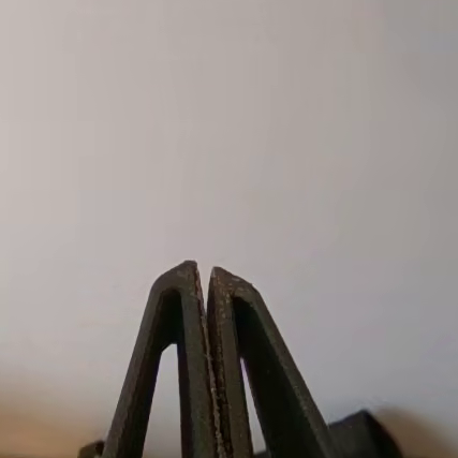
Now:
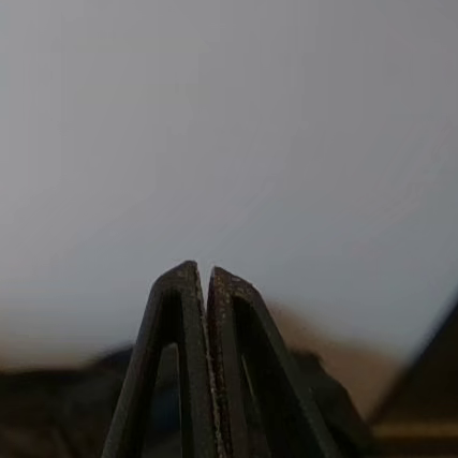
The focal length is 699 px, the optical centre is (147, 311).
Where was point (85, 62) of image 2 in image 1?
[228, 189]
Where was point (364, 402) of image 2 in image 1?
out of view
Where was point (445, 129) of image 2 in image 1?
out of view
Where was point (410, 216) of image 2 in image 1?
out of view
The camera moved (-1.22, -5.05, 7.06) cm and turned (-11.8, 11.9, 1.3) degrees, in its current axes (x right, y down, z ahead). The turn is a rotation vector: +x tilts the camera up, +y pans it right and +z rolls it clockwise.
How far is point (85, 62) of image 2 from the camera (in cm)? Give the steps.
In image 1: (228, 189)
Lens distortion: small
Corrected for the turn = (228, 189) rotated by (11.8, -11.9, -1.3) degrees = (78, 33)
Disparity in y = 33 − 62 = -29 px
Pixels from centre = 33 − 311 = -278 px
Depth = (focal length × move down − pixels from centre × move ahead) / disparity = (699 × (-5.05) − (-278) × 7.06) / (-29) = (-3529.95 − (-1962.68)) / (-29) = -1567.27 / (-29) = 54.0 cm
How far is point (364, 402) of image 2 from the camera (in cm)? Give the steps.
In image 1: out of view, so can't triangulate
Estimated depth ≈ 96.5 cm
